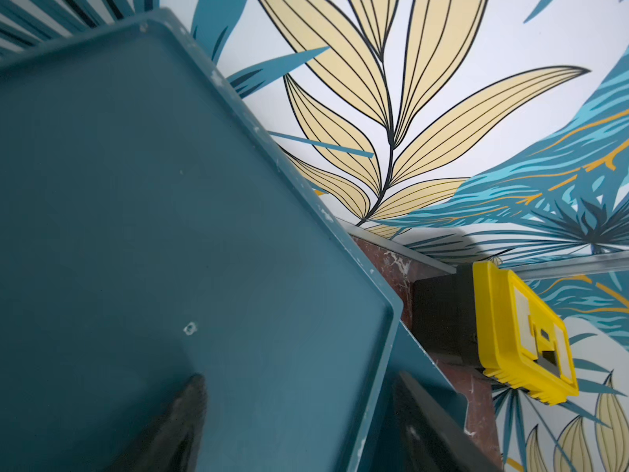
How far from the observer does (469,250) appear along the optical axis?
2.224 ft

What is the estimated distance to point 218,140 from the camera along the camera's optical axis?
12.2 centimetres

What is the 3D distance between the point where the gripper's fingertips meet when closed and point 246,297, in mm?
39

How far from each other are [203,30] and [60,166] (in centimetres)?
19.0

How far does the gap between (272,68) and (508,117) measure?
25.8cm

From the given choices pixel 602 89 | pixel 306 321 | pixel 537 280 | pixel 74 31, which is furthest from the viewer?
pixel 537 280

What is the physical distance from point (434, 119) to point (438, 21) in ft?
0.342

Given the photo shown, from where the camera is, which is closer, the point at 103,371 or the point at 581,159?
the point at 103,371

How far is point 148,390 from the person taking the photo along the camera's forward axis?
0.085m

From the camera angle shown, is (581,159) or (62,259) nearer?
(62,259)

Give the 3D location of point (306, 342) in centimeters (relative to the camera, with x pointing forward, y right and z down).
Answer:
(12.8, -0.5, 4.8)

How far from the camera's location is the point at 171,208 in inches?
4.00

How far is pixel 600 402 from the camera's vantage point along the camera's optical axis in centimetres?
62.7

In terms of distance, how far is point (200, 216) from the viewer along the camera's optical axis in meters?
0.108

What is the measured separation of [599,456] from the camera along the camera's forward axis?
60.8cm

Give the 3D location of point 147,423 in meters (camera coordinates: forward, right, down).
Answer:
(0.083, -0.055, 0.057)

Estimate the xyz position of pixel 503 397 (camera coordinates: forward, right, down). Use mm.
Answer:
(754, 510, 412)

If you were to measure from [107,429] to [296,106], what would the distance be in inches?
11.07

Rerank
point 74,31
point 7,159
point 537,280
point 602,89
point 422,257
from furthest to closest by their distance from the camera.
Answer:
point 537,280
point 422,257
point 602,89
point 74,31
point 7,159

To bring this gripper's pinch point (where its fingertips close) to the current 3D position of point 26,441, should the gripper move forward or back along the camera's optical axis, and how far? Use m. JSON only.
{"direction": "back", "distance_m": 0.029}

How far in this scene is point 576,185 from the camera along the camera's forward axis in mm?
420

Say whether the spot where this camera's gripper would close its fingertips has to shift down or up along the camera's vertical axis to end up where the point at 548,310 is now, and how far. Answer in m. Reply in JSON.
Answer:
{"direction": "down", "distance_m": 0.093}

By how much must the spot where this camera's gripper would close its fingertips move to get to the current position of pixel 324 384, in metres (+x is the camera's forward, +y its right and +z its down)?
(0.033, 0.011, 0.017)

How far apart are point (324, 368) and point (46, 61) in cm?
15.9

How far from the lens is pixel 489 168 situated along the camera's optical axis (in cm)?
38.4

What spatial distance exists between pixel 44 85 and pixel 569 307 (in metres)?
0.981
